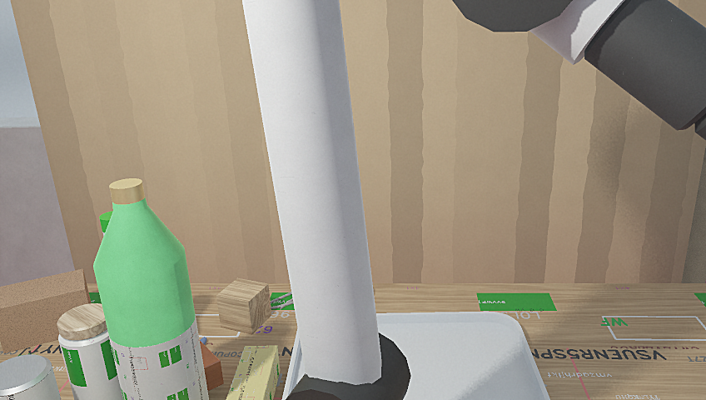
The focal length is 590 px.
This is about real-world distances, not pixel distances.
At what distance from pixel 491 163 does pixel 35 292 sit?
76.1 cm

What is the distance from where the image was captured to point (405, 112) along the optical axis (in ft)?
3.392

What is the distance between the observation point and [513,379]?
2.459ft

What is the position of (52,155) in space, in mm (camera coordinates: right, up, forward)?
(-562, 83, 1114)

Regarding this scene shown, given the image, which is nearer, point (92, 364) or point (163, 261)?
point (163, 261)

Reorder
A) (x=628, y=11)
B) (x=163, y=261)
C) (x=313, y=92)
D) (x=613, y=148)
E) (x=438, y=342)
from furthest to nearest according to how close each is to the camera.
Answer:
(x=613, y=148)
(x=438, y=342)
(x=163, y=261)
(x=313, y=92)
(x=628, y=11)

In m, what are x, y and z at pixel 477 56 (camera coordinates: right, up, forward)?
(0.207, 0.239, 0.990)

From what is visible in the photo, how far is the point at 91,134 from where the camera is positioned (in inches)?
43.03

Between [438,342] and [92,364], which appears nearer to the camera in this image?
[92,364]

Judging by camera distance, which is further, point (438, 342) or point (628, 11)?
point (438, 342)

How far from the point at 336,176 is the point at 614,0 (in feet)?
0.687

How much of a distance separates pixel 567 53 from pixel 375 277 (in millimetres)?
827

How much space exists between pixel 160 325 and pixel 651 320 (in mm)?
683

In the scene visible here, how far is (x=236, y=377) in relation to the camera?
28.29 inches

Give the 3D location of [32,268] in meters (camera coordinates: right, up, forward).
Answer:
(-1.167, -0.250, 2.162)

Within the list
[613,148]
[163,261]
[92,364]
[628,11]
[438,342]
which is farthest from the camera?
[613,148]

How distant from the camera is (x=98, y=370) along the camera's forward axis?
25.93 inches

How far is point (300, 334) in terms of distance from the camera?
493 millimetres

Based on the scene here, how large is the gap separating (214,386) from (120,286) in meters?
0.257

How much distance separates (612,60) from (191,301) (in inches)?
18.13

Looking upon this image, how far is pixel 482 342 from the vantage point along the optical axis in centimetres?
82.4

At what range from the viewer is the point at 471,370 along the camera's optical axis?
2.526ft

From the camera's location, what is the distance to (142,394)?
609mm
